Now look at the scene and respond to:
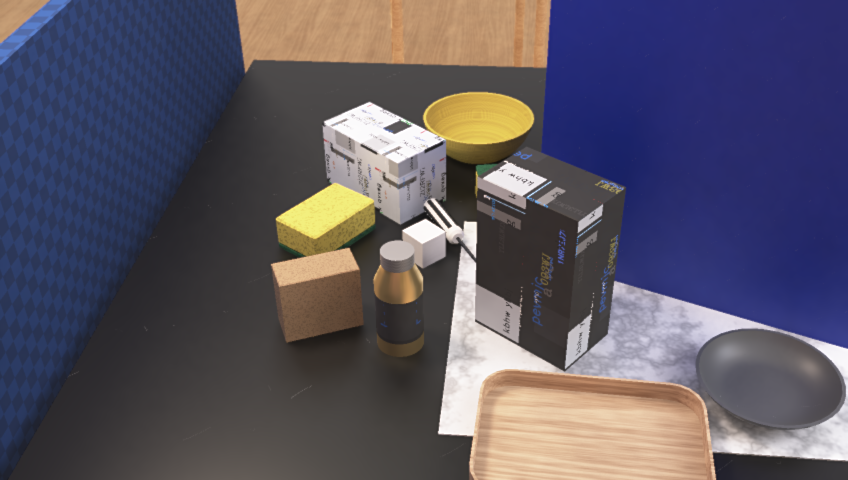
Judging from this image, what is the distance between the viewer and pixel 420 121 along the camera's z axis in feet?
4.038

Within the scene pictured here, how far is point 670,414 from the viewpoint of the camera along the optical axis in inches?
31.13

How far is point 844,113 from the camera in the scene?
749 mm

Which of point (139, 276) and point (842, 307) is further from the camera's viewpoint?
point (139, 276)

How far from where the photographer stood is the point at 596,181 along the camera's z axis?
79.3 cm

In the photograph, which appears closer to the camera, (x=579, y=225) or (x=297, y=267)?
(x=579, y=225)

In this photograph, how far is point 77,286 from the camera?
900 millimetres

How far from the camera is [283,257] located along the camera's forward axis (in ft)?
3.247

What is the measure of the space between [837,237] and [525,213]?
10.62 inches

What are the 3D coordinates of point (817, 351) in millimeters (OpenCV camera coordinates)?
(341, 97, 820)

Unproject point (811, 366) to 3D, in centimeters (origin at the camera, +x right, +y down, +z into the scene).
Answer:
(33.5, 11.0, 82.0)

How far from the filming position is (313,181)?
1.113 metres

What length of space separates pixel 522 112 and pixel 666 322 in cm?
37.3

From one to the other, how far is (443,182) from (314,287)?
0.259 metres

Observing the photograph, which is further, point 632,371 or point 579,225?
point 632,371

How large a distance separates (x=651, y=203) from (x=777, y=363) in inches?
7.08

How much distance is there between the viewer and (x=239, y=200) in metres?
1.082
